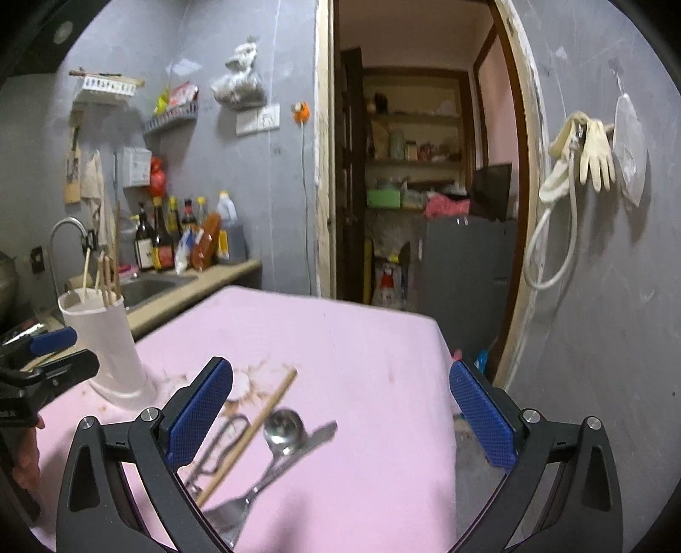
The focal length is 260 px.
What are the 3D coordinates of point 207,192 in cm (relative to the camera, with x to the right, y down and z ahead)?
(-50.0, -35.4, 87.7)

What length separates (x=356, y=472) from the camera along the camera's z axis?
0.587 ft

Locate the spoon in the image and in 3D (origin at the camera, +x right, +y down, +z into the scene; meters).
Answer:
(283, 428), at (-0.050, 0.133, 0.212)

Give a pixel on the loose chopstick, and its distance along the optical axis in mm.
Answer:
(251, 434), 219 mm

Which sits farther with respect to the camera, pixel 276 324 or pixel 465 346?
pixel 465 346

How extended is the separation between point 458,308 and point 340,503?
117.4 centimetres

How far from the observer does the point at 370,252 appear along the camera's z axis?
1.895 m

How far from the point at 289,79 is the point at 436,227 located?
33.33 inches

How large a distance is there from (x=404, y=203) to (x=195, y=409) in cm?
199.5

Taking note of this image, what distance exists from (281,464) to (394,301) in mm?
1687

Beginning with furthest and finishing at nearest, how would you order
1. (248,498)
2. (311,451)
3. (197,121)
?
(197,121) > (311,451) > (248,498)

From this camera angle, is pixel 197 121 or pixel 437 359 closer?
pixel 437 359

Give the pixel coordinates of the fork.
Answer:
(243, 508)

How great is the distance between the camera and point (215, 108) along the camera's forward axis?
30.05 inches

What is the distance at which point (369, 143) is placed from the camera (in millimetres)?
1847

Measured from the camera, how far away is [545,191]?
1.737ft

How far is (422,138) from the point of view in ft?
5.877

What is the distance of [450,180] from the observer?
5.896ft

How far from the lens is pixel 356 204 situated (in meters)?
1.580

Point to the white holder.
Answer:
(111,340)

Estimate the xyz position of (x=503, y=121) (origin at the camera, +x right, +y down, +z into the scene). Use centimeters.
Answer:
(95.8, -94.3, 106.8)
